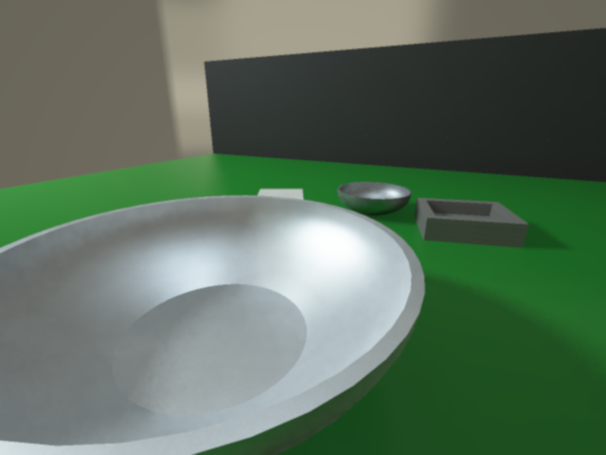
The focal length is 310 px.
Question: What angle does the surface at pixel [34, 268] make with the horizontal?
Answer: 65°.

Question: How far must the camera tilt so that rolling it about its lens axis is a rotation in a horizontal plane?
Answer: 69°.

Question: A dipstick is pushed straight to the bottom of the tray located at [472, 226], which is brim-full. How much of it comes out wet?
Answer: 0.6 inches.

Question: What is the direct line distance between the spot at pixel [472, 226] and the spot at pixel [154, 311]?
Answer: 10.4 inches.

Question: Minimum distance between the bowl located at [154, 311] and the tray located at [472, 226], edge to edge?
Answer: 4.7 inches.

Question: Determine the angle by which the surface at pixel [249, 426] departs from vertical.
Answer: 90°.

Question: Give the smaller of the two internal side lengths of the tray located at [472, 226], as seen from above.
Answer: 2.2 inches.

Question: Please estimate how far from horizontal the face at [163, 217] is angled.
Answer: 70°.

